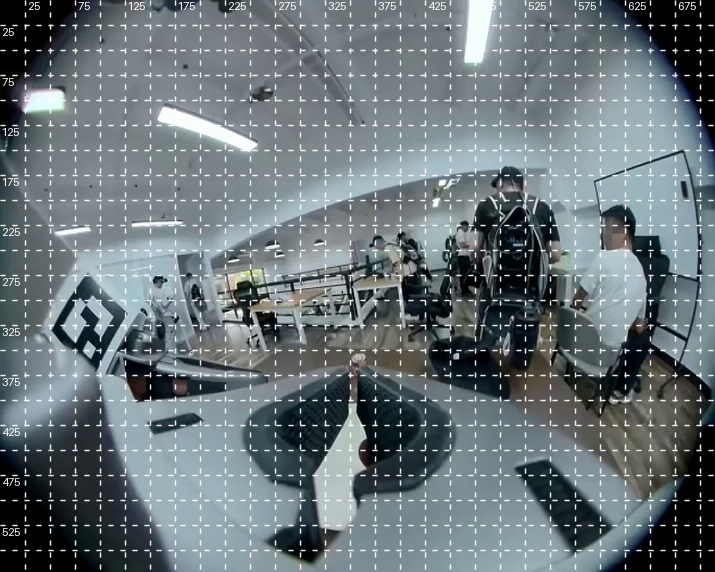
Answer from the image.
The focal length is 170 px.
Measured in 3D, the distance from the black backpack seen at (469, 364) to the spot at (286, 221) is 10.9 feet.
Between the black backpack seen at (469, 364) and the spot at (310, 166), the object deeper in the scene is the spot at (310, 166).
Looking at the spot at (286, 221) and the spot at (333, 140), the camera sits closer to the spot at (333, 140).
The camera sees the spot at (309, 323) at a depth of 10.6 feet.
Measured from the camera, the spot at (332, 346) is 7.8 feet away.
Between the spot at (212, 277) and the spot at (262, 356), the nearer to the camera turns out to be the spot at (262, 356).
